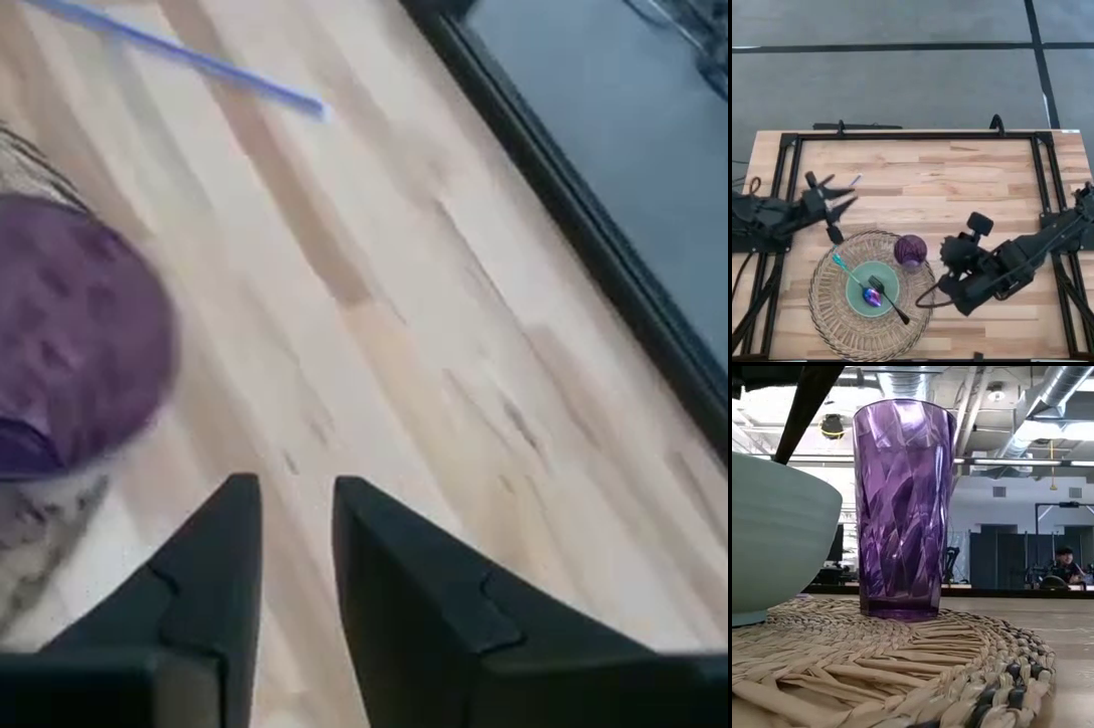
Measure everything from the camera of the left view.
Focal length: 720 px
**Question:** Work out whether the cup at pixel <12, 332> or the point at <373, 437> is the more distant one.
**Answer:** The point at <373, 437> is the farther one.

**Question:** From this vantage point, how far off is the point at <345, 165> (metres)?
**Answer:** Somewhere near 0.518 metres.

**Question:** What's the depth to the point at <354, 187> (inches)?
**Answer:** It's 20.1 inches away.

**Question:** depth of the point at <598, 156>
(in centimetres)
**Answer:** The camera is 245.2 centimetres from the point at <598, 156>.

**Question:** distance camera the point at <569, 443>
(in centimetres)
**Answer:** Depth: 49.3 centimetres.

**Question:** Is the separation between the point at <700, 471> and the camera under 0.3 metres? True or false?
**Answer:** False

